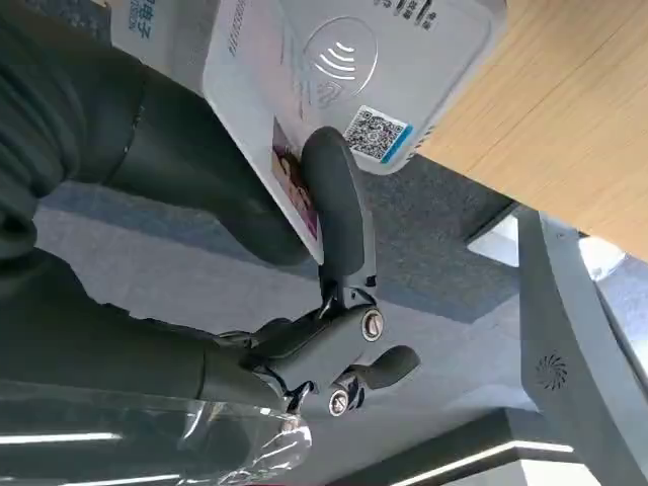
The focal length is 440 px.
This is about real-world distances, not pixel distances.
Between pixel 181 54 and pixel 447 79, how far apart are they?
3.77 inches

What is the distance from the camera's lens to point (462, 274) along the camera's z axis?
5.885ft

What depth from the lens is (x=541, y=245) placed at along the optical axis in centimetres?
133.8

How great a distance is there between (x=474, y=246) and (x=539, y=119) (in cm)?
146.0

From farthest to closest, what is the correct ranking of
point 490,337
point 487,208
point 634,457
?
point 490,337, point 487,208, point 634,457

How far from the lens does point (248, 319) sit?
1.981 m

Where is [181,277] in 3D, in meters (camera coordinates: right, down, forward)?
(-0.540, 0.134, 1.692)

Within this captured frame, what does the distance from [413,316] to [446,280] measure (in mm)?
278

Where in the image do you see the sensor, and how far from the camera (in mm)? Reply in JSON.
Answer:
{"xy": [389, 52], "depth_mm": 155}

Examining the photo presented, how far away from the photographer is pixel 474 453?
130.16 inches

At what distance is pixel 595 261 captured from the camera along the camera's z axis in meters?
1.741

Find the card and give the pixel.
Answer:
[261, 132]

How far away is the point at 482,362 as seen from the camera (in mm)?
2478

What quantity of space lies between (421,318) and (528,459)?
1.967 m

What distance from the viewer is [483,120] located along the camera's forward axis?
0.697ft

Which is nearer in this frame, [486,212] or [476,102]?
[476,102]

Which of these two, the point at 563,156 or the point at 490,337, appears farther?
the point at 490,337

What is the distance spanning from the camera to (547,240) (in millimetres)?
1356

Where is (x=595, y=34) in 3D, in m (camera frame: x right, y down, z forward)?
(0.116, -0.089, 0.181)
